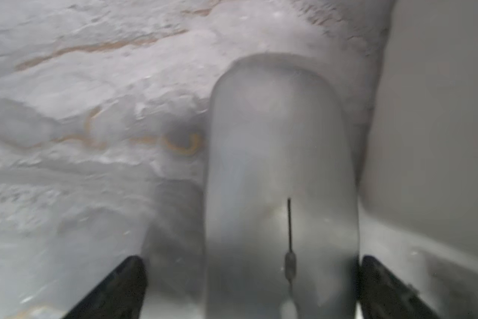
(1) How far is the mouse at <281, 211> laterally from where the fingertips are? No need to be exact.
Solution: right by 9 mm
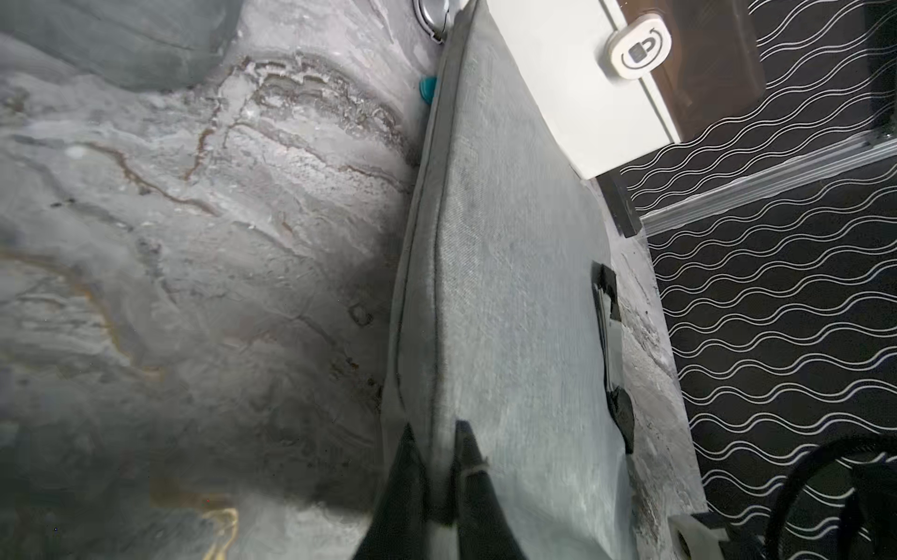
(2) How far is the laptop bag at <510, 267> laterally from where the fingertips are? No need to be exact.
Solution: right by 40 mm
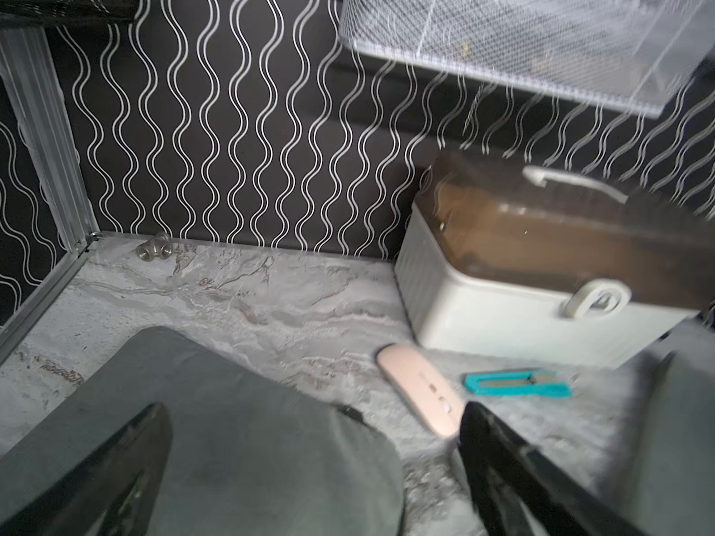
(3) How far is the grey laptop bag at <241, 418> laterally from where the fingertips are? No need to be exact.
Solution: left by 71 mm
